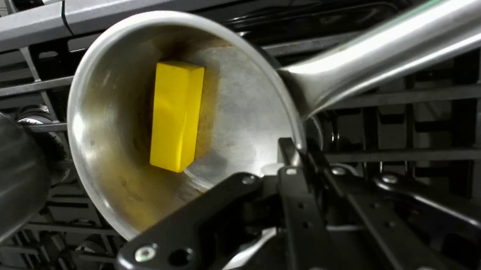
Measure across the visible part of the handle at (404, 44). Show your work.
Actual span ≈ 2.9 cm
Opposite edges: (392, 18), (416, 70)
Span in the image = sqrt((416 - 392)^2 + (70 - 18)^2) = 57 px
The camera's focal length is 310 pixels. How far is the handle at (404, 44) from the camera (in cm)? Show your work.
Depth = focal length * actual span / span in the image = 310 * 2.9 / 57 = 15.8 cm
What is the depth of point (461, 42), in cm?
14.0
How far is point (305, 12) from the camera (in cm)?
25.7
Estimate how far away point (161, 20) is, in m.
0.162
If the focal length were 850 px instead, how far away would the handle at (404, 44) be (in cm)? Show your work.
Depth = focal length * actual span / span in the image = 850 * 2.9 / 57 = 43.2 cm
